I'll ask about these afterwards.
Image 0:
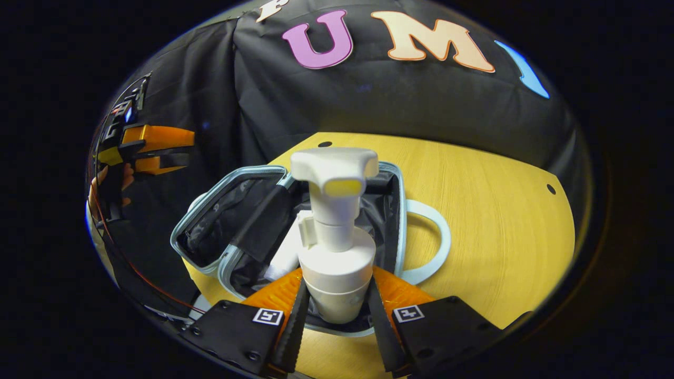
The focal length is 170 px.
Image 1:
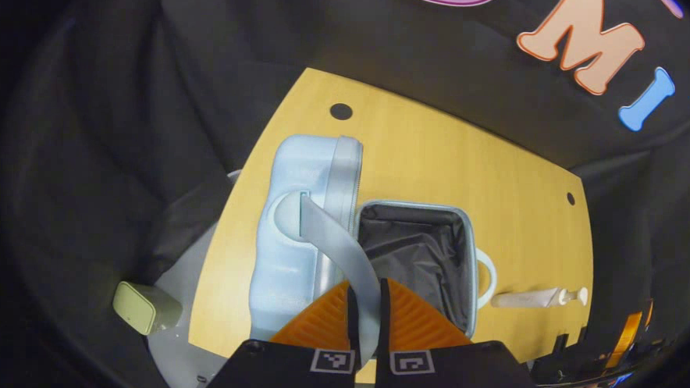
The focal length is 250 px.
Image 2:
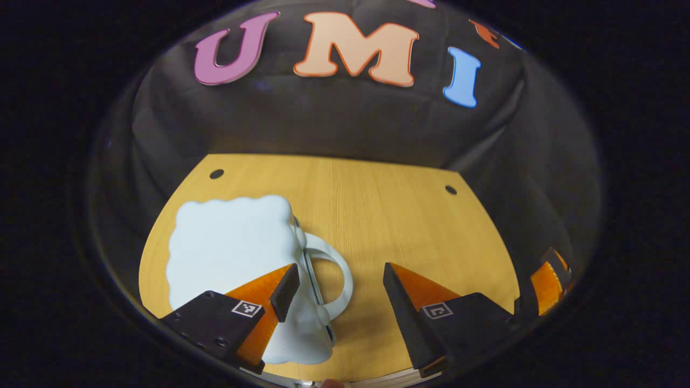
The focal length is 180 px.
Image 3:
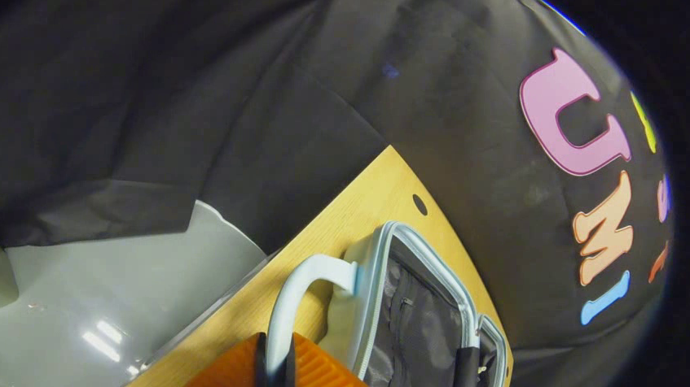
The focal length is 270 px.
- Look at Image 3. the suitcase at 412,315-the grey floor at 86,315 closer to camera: suitcase
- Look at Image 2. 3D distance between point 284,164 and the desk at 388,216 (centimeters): 38.6
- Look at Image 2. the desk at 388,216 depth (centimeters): 44.1
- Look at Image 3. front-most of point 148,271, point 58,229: point 58,229
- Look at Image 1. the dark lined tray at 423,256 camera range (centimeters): 42.8
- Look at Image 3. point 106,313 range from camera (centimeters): 43.2
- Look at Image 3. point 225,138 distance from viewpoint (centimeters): 68.8
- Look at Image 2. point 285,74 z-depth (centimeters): 32.9
